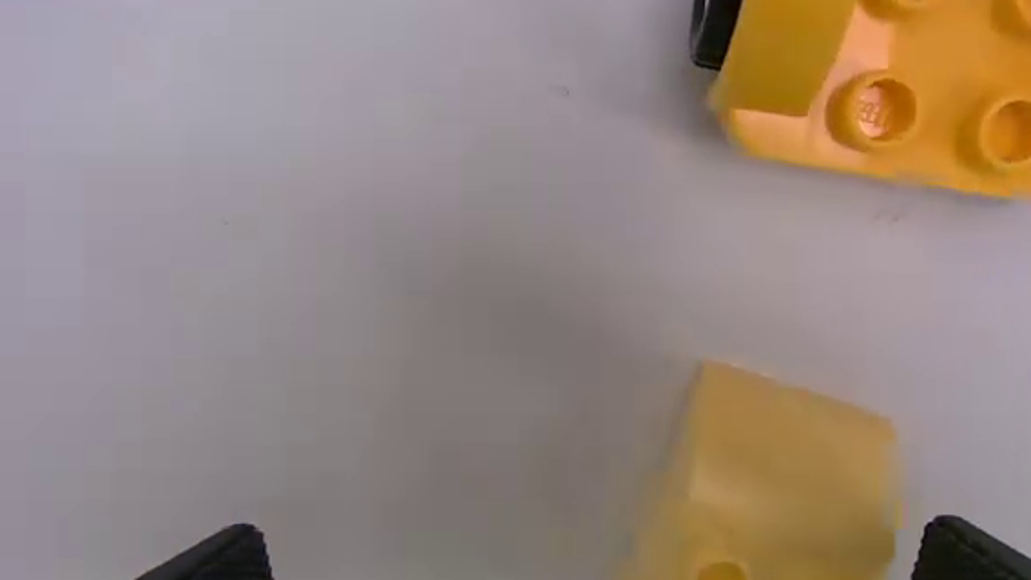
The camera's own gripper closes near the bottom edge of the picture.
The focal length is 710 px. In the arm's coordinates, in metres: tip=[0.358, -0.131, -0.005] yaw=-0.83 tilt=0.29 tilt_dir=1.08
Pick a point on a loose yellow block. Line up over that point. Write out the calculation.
Loose yellow block: at (770, 497)
Where the gripper would land: (609, 480)
Offset right in the image ≈ 0.023 m
Offset up in the image ≈ 0.007 m (measured parallel to the ground, though from here the point appears below the landing spot)
Image right, in the arm's axes = (cos(yaw), sin(yaw)) = (cos(-0.83), sin(-0.83)) = (0.675, -0.738)
Image up, in the arm's axes = (-sin(yaw), cos(yaw)) = (0.738, 0.675)
Move = offset right * image right + offset up * image up = 0.023 * (0.675, -0.738) + 0.007 * (0.738, 0.675) = (0.021, -0.012) m
New position = tip + move = (0.358, -0.131) + (0.021, -0.012) = (0.379, -0.143) m
Length of the move = sqrt(0.021^2 + (-0.012)^2) = 0.024 m
Already lined up (within 0.02 m)? 0.024 >= 0.02, so no
